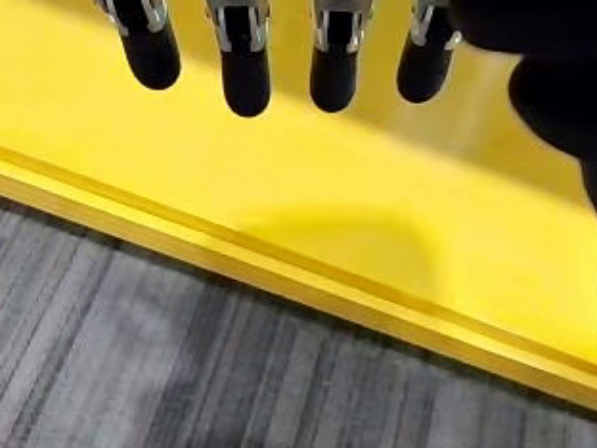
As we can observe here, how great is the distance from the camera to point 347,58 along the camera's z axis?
0.153m

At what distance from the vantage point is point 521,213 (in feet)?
1.390

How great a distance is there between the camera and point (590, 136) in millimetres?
58

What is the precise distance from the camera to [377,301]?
0.397 m

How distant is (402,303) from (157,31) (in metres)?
0.291

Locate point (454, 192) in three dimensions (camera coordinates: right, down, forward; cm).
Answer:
(11.3, -2.3, 42.2)

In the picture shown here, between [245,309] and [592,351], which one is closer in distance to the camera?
[592,351]

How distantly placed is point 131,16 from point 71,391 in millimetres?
480

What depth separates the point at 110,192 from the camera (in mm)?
401

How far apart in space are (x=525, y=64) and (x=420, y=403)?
55.5cm

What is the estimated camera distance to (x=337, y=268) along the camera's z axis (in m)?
0.394

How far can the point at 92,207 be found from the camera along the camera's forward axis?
1.335 ft

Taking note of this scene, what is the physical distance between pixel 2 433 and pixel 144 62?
1.565 ft

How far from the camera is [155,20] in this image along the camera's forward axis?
0.461ft

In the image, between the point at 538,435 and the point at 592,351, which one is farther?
the point at 538,435

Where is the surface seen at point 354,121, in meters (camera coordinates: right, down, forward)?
(0.039, -0.078, 0.432)

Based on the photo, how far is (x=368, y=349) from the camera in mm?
588

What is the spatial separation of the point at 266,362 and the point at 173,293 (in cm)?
11.3

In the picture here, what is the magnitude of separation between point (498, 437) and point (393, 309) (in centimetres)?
27.1

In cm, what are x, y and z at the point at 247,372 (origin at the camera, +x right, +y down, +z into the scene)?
(-5.1, 14.0, 56.6)
